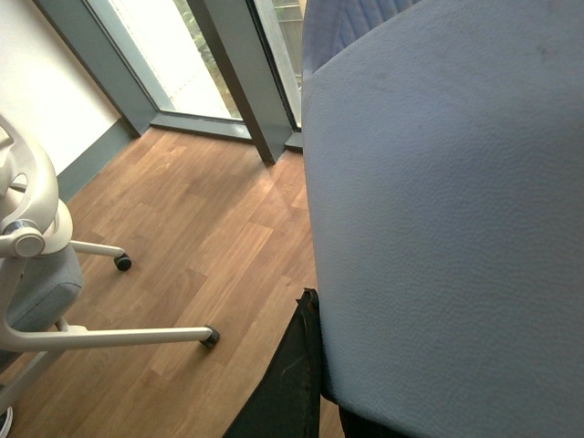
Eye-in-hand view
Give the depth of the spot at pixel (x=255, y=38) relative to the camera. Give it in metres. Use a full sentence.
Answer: The z-distance from the camera to the spot at pixel (x=255, y=38) is 1.005 m.
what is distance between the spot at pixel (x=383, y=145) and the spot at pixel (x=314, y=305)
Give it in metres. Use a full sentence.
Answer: The Euclidean distance from the spot at pixel (x=383, y=145) to the spot at pixel (x=314, y=305) measures 0.037 m.
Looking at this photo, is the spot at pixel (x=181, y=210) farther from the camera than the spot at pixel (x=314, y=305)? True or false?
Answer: True.
